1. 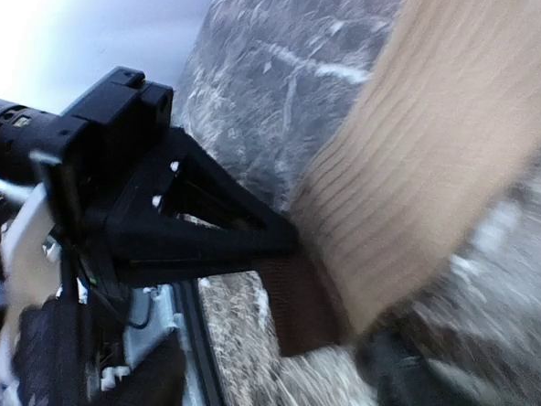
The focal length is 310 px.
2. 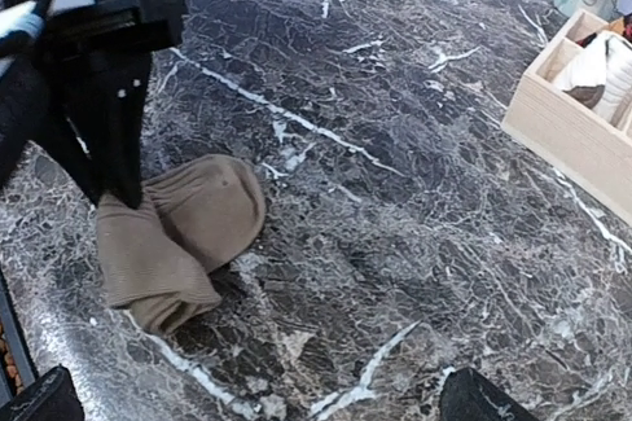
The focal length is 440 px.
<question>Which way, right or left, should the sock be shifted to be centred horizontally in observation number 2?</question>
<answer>right</answer>
